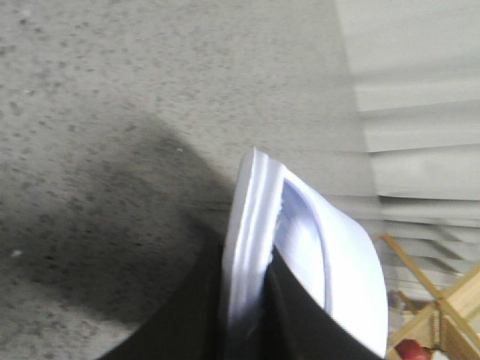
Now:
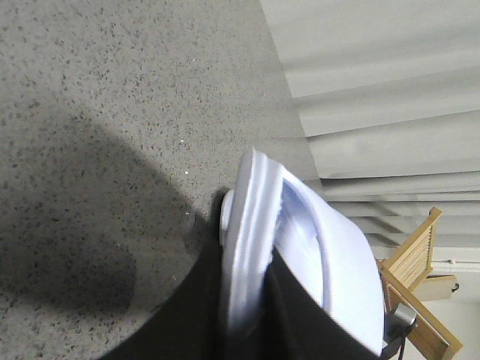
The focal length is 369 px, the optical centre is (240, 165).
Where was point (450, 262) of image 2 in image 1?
out of view
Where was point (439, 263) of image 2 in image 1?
out of view
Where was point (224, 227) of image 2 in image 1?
hidden
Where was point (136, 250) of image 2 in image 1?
hidden
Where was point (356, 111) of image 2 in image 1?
[427, 129]
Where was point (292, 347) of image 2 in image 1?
on the gripper
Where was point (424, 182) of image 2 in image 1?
out of view
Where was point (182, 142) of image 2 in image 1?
hidden
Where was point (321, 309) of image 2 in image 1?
on the gripper
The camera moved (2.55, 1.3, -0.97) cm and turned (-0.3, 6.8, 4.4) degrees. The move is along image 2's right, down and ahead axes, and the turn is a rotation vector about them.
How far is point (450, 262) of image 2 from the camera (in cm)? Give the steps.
Match in image 1: out of view, so can't triangulate
Depth ≈ 130.4 cm
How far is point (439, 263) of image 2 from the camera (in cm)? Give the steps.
Match in image 1: out of view, so can't triangulate
Depth ≈ 132.1 cm
